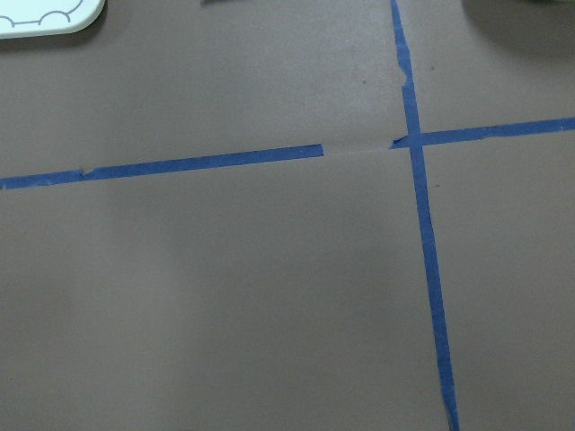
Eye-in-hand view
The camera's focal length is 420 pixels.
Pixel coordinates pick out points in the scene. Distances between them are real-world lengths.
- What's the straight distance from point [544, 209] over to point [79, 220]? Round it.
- 0.36 m
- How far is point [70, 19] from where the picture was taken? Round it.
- 0.35 m
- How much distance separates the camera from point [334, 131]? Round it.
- 0.33 m
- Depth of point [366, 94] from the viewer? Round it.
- 0.33 m
